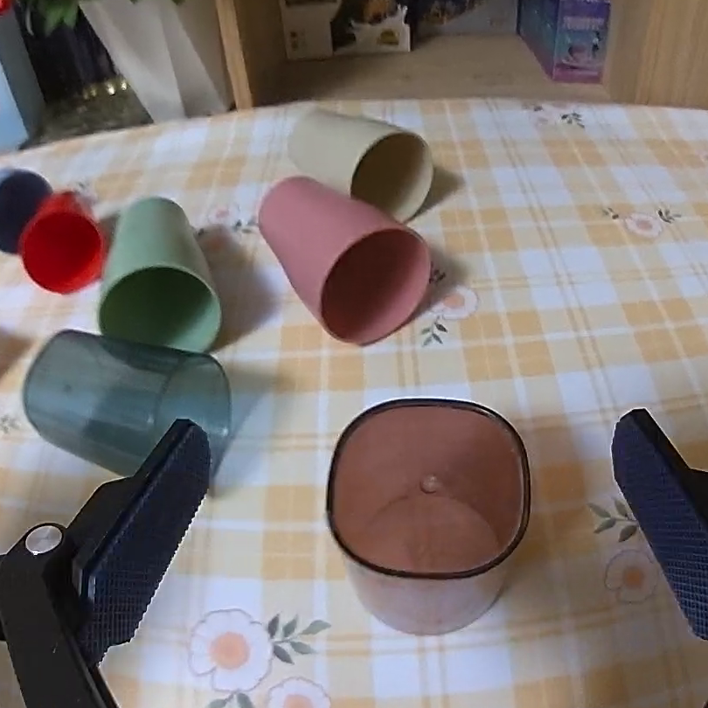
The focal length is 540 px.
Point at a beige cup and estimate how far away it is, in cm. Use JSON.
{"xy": [335, 157], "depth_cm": 34.5}
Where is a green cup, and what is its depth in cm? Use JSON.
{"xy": [155, 295], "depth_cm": 31.5}
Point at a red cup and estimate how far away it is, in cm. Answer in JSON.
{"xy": [63, 240], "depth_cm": 34.0}
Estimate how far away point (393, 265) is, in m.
0.32
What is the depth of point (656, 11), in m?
0.45
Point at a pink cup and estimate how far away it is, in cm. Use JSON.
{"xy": [359, 267], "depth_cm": 32.7}
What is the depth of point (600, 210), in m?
0.39
